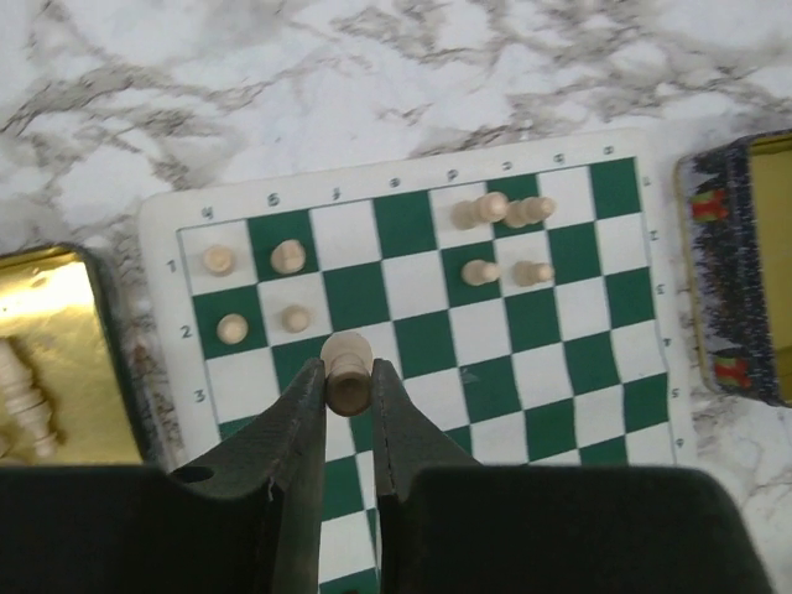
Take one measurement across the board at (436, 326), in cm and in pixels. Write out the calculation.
True size ≈ 33.2 cm
Edges: (166, 365), (672, 293)
Apparent size = √((672 - 166)² + (365 - 293)²) = 511 px
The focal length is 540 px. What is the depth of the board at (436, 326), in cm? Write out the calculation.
Depth = focal length · true size / apparent size = 540 · 33.2 / 511 = 35.1 cm
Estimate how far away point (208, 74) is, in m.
0.298
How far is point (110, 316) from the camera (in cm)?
26.2
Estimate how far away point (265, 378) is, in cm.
31.0
